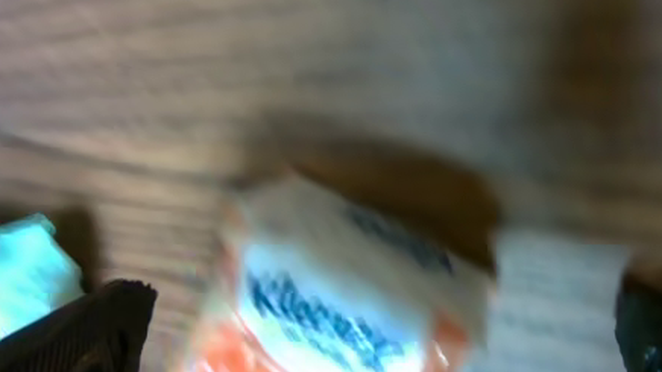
Sideways adjustment for the pack near <346, 313>? Answer in a sentence. -> Measured sideways from the fingers, the position of the pack near <346, 313> is 0.6 centimeters left.
